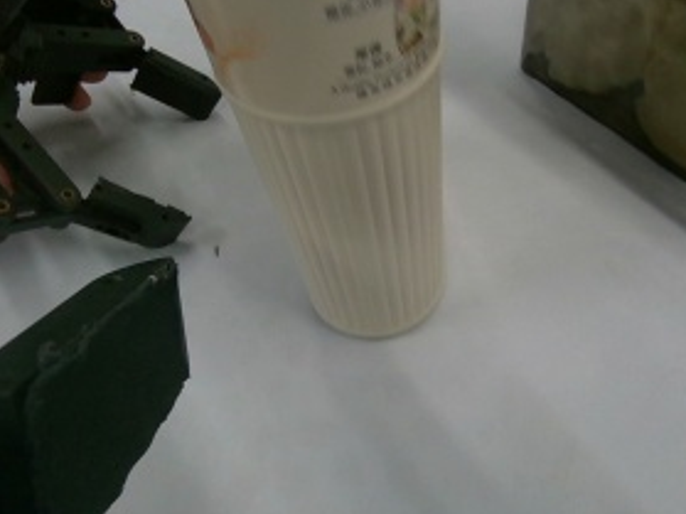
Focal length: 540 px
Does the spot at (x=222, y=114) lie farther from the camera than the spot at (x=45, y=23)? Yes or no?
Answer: Yes
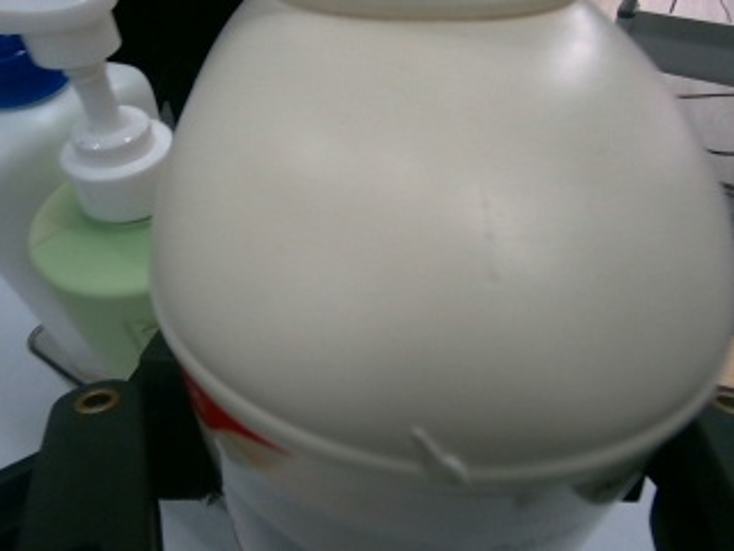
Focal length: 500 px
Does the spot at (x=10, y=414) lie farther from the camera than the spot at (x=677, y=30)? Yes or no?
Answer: No
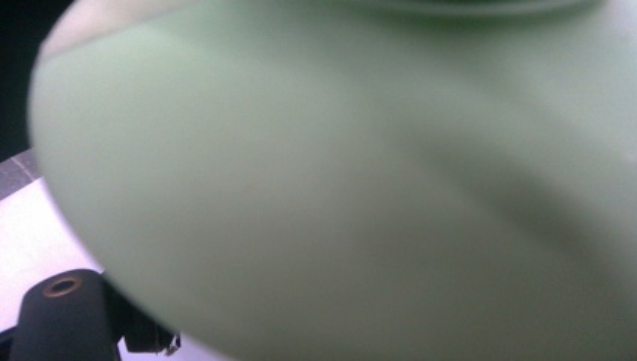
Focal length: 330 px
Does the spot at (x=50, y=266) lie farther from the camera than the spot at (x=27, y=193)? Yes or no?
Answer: No
